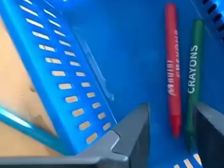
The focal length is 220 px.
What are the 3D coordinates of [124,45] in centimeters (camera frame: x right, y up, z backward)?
(0.9, 2.6, -14.4)

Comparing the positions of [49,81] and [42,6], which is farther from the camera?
[42,6]

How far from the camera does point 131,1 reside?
0.143 metres

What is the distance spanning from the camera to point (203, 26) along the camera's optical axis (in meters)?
0.132

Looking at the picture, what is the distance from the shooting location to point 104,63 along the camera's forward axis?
14.5 centimetres

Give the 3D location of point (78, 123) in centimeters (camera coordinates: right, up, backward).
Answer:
(-1.5, -1.8, -10.6)

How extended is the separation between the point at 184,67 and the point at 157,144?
0.053 meters

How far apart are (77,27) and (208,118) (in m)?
0.104

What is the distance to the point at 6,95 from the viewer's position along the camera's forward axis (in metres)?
0.153

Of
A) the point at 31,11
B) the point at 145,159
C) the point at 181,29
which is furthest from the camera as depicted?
the point at 181,29

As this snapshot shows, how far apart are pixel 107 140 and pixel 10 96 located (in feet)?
0.342

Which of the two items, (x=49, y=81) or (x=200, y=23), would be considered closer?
(x=49, y=81)

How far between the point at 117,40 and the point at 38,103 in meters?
0.065

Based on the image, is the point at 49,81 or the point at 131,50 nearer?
the point at 49,81

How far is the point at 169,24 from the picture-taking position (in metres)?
0.134

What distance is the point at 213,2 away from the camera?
4.77 inches

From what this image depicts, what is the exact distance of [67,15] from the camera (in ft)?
0.489

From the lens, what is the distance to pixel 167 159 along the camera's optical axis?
0.139 metres

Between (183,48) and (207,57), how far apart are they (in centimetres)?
1.7

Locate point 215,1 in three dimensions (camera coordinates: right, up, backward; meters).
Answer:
(0.062, 0.050, -0.119)

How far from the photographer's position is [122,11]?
144 mm

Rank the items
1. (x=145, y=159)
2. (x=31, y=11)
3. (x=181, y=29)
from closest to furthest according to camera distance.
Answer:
(x=145, y=159), (x=31, y=11), (x=181, y=29)

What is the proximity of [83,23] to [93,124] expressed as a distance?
6.8 centimetres
